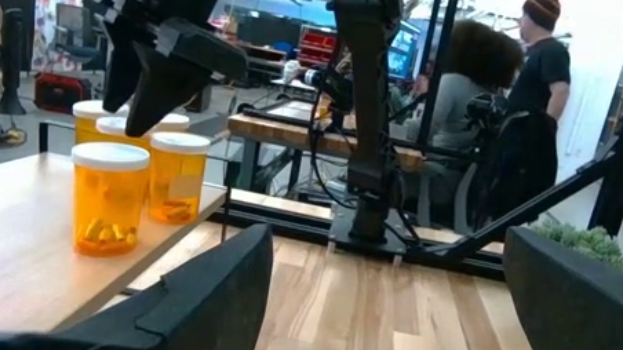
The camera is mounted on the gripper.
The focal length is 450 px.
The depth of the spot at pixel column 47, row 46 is 443 cm.
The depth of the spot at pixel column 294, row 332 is 48 cm.
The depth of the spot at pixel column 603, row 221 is 62 cm.
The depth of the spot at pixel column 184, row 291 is 7 cm.
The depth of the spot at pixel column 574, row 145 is 398 cm.
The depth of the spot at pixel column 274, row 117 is 176 cm.
